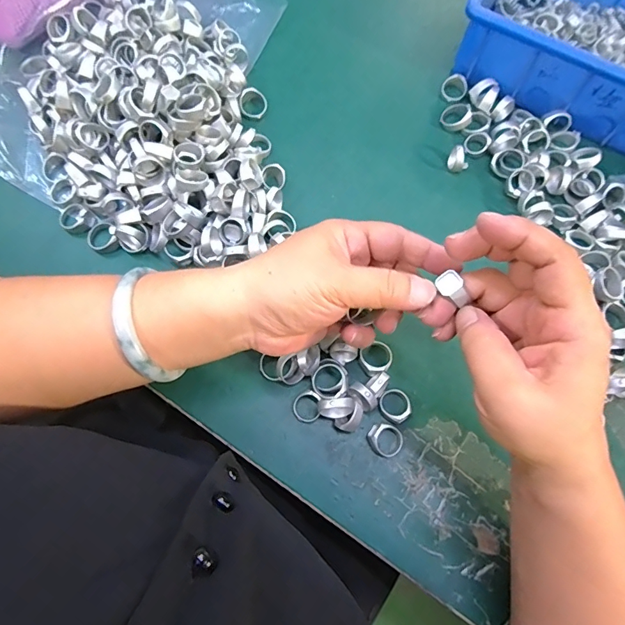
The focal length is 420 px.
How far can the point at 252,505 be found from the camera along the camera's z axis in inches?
9.10

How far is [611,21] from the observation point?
41.4 cm

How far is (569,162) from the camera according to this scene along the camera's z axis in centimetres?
37.3

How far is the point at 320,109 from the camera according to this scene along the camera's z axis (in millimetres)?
407

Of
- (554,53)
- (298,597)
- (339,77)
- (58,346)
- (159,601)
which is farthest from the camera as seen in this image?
(339,77)

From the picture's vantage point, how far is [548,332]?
0.636 feet

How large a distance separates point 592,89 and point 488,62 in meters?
0.09

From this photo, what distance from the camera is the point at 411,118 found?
406mm

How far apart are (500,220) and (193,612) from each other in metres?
0.20

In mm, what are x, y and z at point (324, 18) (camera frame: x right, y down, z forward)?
(13, -311, 447)

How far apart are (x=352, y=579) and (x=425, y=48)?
0.52 meters

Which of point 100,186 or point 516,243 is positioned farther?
point 100,186

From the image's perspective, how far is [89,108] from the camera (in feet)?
1.12

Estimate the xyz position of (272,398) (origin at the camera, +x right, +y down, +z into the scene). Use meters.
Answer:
(-0.030, 0.064, 0.313)

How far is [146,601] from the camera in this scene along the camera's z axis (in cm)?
15.1

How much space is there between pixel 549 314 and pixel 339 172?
0.798 ft

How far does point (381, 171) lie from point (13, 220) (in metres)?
0.32

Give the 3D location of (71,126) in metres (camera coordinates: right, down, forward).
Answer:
(-0.193, -0.148, 0.337)

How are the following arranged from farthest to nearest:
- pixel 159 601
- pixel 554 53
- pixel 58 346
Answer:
1. pixel 554 53
2. pixel 58 346
3. pixel 159 601

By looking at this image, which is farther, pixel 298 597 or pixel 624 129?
pixel 624 129

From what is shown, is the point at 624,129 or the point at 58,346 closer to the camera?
the point at 58,346

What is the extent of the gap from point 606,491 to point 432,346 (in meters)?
0.14

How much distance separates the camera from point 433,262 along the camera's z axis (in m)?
0.24
